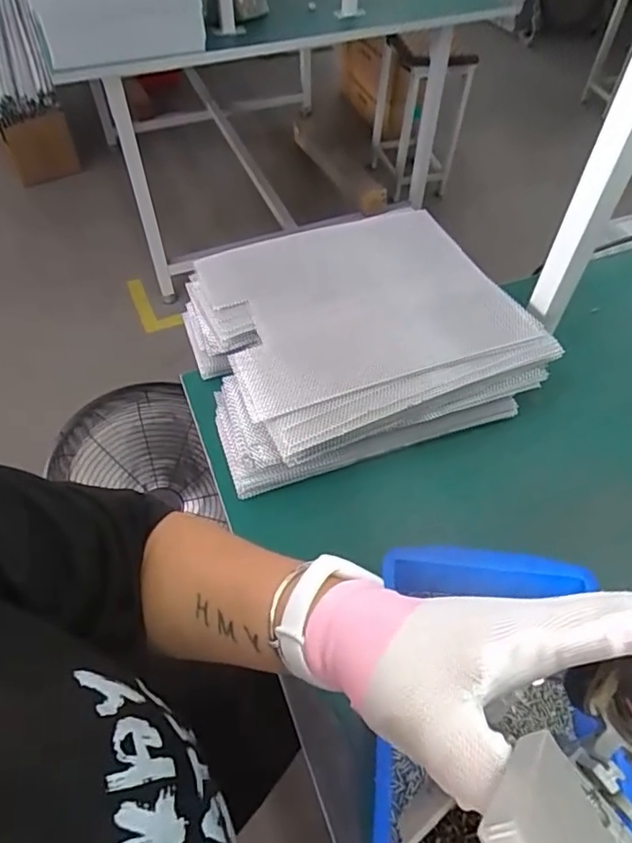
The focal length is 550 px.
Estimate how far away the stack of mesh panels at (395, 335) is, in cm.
66.8
